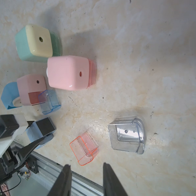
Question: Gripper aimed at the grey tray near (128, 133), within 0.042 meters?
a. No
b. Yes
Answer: a

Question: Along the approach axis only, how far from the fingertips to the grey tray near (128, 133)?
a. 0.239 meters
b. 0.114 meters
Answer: b

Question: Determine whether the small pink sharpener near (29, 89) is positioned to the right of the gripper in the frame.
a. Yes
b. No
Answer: b

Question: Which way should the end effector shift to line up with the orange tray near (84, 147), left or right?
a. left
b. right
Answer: a

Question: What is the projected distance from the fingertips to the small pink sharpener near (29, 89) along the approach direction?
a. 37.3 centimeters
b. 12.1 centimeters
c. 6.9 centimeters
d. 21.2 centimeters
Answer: d

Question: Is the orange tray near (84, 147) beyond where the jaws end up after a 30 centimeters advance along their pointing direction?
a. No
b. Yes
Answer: a

